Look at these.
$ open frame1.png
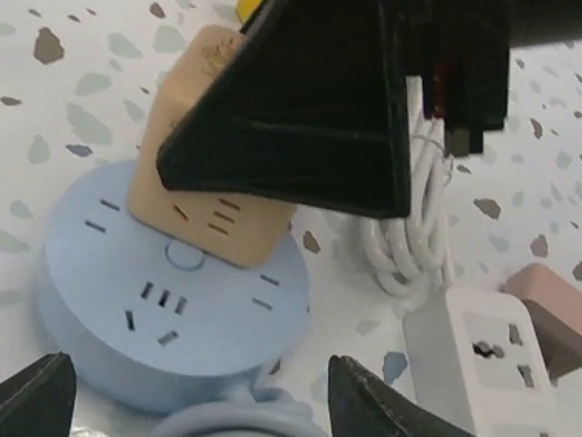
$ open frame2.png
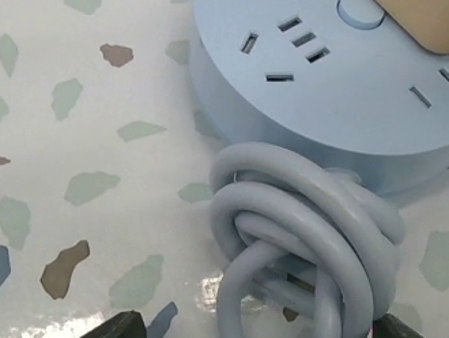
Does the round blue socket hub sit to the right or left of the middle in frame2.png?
right
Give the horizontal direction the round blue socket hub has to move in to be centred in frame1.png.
right
